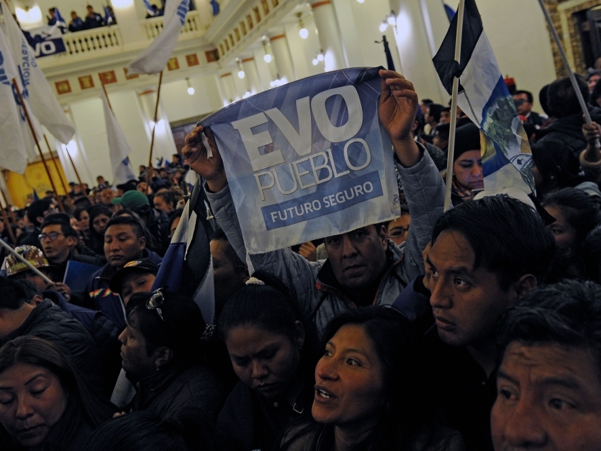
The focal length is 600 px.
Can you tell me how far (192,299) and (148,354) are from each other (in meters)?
0.32

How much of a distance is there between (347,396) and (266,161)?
113cm

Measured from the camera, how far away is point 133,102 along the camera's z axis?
76.2ft

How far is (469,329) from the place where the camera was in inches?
59.5

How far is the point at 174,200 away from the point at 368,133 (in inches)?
192

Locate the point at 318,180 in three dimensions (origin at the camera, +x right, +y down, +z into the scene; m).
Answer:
(0.07, -0.18, 2.30)

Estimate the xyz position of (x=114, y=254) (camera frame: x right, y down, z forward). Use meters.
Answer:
(-1.16, 0.18, 3.71)

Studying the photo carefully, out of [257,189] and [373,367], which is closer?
[373,367]

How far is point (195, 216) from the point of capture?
2667 mm

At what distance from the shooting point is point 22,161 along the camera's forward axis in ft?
18.5

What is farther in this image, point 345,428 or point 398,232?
point 398,232

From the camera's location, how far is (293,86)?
7.61ft

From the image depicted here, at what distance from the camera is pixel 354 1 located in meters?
15.4

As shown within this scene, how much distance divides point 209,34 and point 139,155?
554cm

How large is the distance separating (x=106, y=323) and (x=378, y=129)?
5.67 feet

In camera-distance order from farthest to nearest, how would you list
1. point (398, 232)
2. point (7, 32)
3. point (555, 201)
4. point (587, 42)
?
point (587, 42) → point (7, 32) → point (398, 232) → point (555, 201)

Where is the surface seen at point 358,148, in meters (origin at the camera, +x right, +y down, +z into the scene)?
(0.22, -0.29, 2.24)

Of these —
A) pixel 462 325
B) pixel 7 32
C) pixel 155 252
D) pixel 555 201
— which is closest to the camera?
pixel 462 325

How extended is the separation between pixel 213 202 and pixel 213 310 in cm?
48

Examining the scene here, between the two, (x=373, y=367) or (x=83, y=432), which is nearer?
(x=373, y=367)

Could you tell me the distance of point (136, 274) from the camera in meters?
3.06

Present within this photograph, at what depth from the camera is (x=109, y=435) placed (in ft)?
5.31

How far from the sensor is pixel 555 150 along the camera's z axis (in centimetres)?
340
